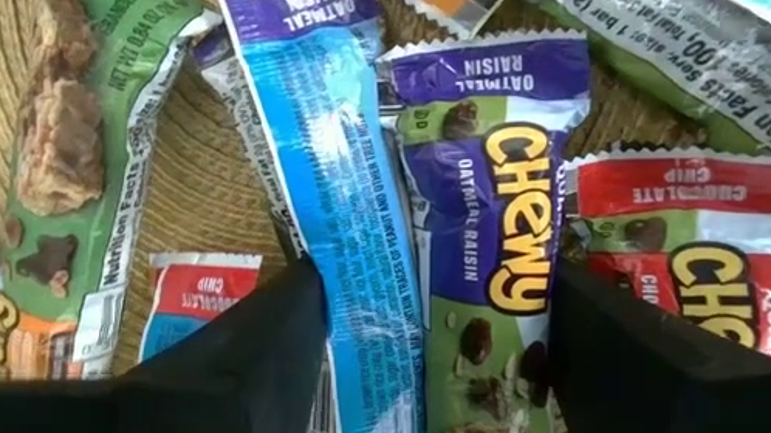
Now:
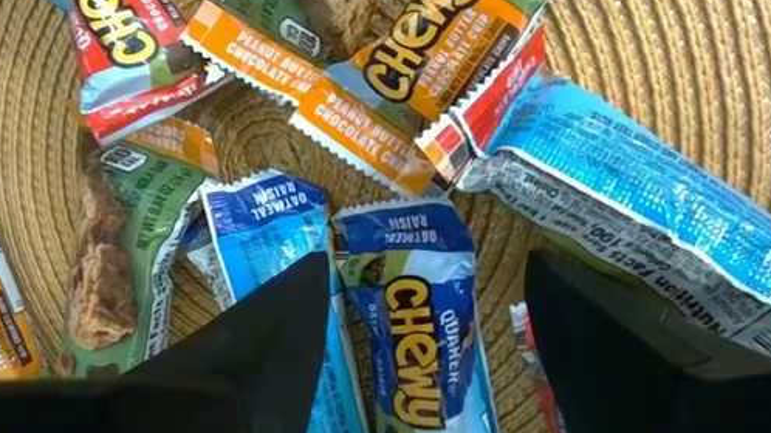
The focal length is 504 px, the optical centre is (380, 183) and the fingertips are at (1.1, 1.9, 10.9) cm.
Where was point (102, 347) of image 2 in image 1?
[59, 213]
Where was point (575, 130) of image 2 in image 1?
out of view
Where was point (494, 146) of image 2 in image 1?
out of view
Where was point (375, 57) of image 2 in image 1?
out of view
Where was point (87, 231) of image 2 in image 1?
[43, 62]
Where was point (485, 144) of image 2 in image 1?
out of view
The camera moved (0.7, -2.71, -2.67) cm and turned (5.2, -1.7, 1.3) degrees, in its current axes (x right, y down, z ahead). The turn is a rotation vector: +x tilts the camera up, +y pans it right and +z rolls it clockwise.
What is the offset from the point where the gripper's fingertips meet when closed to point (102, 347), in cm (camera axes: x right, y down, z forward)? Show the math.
Same point in image 1: (59, 213)
Lens distortion: small
Without the rotation = (59, 213) rotated by (-5.2, 1.7, -1.3) degrees = (78, 265)
Parallax in y = 265 - 347 = -82 px
Pixels from centre = 265 - 183 = 82 px
Depth = (focal length * move down - pixels from centre * move ahead) / parallax = (504 * (-2.71) - 82 * (-2.67)) / (-82) = (-1365.84 - (-218.94)) / (-82) = -1146.9 / (-82) = 14.0 cm
Right of the camera = (x - centre x) * depth / focal length = (102 - 380) * 14.0 / 504 = -7.7 cm
Down from the camera = (y - centre y) * depth / focal length = (347 - 183) * 14.0 / 504 = 4.6 cm
Offset = (right, down, depth) - fingertips = (-7.7, 4.6, 14.0) - (1.1, 1.9, 10.9) = (-8.8, 2.7, 3.1) cm
Is that point where the fingertips would close? no
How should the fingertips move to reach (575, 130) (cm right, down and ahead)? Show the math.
Same point in image 1: out of view, so can't triangulate
Depth ~ 11.1 cm
Right of the camera = (x - centre x) * depth / focal length = (575 - 380) * 11.1 / 504 = 4.3 cm
Down from the camera = (y - centre y) * depth / focal length = (130 - 183) * 11.1 / 504 = -1.2 cm
Offset = (right, down, depth) - fingertips = (4.3, -1.2, 11.1) - (1.1, 1.9, 10.9) = (3.2, -3.1, 0.2) cm
Is that point where the fingertips would close? no
